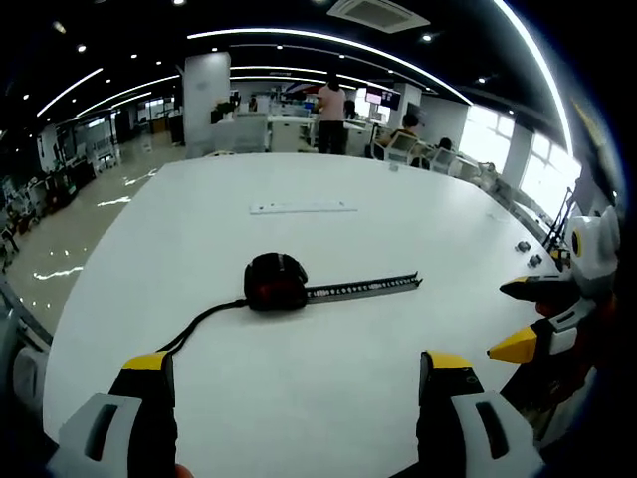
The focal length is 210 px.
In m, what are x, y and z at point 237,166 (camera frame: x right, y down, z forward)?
(-0.285, -0.355, 0.790)

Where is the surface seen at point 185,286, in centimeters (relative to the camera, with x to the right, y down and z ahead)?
(-21.0, 5.8, 32.1)

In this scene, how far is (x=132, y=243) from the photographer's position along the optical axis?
0.382m

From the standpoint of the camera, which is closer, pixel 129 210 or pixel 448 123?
pixel 129 210

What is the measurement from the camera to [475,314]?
32.9cm

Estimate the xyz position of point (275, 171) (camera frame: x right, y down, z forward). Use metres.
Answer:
(-0.121, -0.311, 0.765)

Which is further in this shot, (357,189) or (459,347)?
(357,189)

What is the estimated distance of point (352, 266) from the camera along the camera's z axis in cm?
40.5

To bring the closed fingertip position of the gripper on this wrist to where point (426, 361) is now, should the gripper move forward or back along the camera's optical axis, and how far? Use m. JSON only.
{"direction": "back", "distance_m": 0.031}

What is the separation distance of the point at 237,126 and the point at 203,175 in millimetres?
2502

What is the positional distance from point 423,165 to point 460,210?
3207 millimetres

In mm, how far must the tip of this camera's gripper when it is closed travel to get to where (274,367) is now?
163

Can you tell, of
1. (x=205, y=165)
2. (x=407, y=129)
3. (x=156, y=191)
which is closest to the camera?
(x=156, y=191)

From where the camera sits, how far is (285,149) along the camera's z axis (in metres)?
3.067

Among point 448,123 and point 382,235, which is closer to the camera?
point 382,235

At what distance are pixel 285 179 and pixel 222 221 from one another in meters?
0.318

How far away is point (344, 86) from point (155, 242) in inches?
259.59

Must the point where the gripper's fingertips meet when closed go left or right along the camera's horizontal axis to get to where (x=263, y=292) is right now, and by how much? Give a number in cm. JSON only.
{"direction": "left", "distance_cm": 6.2}

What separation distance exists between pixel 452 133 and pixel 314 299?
21.770ft

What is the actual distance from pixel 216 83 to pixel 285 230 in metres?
5.942

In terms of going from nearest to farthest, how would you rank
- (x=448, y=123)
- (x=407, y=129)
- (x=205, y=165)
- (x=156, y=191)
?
(x=156, y=191) < (x=205, y=165) < (x=407, y=129) < (x=448, y=123)

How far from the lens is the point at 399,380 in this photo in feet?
0.771

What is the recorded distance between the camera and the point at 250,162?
0.838 m

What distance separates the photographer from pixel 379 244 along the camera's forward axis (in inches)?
18.56

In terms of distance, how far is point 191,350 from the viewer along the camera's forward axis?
0.241 m

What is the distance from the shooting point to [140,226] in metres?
0.435

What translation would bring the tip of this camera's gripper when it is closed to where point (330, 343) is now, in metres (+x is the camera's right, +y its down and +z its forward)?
(0.031, 0.069, 0.163)
